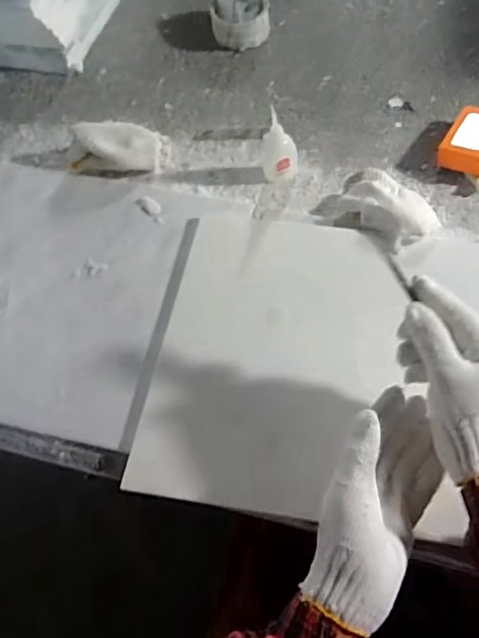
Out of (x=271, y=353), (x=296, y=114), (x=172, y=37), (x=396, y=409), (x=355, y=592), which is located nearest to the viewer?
(x=355, y=592)

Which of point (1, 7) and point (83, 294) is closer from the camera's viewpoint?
point (83, 294)

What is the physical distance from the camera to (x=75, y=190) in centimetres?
69.9

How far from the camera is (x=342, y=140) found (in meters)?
0.69

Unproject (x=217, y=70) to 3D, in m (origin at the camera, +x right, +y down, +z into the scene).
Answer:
(-0.031, -0.359, 0.781)

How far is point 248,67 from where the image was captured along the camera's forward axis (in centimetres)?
77.6

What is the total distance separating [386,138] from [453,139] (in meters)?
0.09

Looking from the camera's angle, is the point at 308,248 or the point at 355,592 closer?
the point at 355,592

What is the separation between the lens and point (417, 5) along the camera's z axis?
0.79 m

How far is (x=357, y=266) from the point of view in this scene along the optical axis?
1.913 feet

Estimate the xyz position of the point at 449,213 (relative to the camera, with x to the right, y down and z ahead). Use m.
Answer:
(0.248, -0.125, 0.630)

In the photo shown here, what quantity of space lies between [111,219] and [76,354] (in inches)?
6.65

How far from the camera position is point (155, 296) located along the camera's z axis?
2.051ft

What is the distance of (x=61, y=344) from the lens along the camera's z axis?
1.997 feet

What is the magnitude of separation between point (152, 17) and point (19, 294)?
49.8 centimetres

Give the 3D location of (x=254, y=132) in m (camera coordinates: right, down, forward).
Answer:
(0.020, -0.248, 0.720)

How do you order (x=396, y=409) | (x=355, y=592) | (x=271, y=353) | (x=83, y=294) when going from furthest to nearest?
(x=83, y=294) → (x=271, y=353) → (x=396, y=409) → (x=355, y=592)

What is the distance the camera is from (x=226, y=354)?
57.8 centimetres

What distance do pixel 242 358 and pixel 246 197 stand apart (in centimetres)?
21.0

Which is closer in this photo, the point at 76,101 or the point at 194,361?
the point at 194,361

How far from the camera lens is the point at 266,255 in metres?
0.61

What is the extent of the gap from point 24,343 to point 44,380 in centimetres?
5.1

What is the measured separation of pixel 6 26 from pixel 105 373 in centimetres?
51.6
